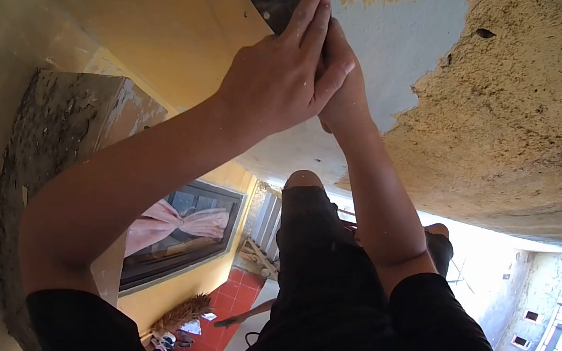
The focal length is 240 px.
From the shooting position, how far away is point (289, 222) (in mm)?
612

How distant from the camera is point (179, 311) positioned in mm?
1146

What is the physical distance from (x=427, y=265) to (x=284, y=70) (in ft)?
1.029

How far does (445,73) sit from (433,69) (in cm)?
1.8

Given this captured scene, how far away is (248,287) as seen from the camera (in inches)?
91.79

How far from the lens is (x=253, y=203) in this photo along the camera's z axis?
2.437 m

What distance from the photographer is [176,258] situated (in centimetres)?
128.2

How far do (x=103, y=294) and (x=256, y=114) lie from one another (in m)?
0.321

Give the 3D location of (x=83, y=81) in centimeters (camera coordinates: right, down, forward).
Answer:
(-25.9, -12.0, 20.7)

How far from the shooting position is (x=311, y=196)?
61.1 cm

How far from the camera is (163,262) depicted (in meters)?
1.132

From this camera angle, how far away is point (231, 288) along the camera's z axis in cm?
231.6

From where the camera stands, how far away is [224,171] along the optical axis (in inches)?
57.45

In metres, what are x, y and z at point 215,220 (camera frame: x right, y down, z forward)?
(-0.545, 0.386, 1.886)

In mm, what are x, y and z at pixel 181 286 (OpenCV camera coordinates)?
(-586, 682, 1214)

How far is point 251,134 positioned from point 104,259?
0.844 ft
